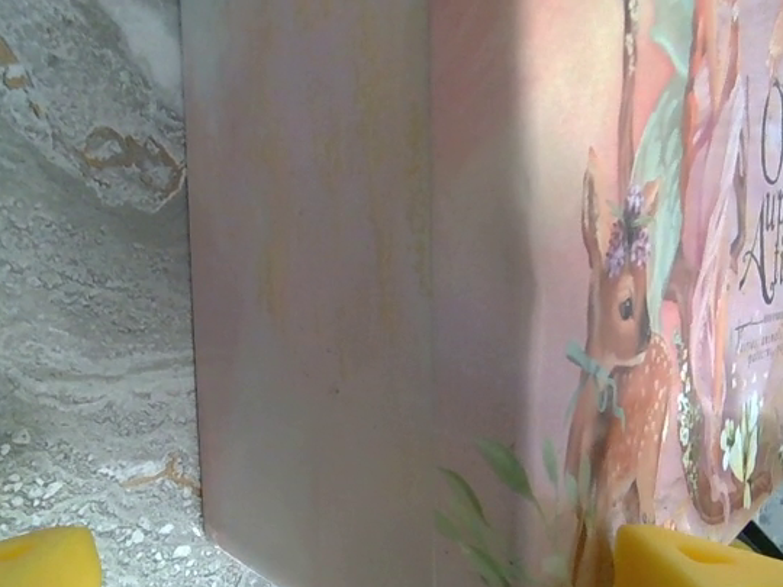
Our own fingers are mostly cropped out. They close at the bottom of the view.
* **the pink box at (496,242) offset left or right of the gripper:** right: 1.8 centimetres
* **wrist-cam vertical offset from the gripper axis to the pink box at (496,242):** up: 5.3 centimetres
